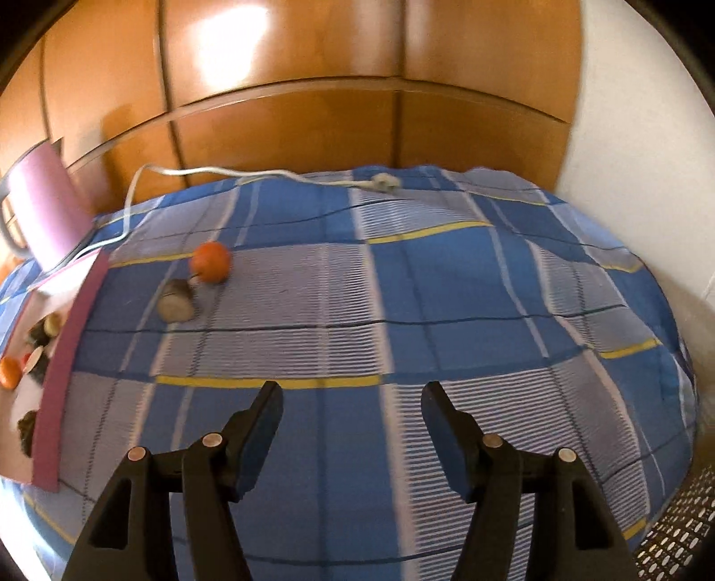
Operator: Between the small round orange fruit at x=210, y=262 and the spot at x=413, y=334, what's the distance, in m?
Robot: 0.173 meters.
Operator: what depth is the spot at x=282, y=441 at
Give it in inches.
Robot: 5.3 inches.
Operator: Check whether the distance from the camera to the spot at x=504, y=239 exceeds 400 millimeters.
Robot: No.
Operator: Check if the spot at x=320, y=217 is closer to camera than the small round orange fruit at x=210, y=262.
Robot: No.
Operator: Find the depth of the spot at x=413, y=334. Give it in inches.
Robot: 7.4 inches.
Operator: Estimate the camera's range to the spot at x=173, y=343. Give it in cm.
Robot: 18.0 centimeters.
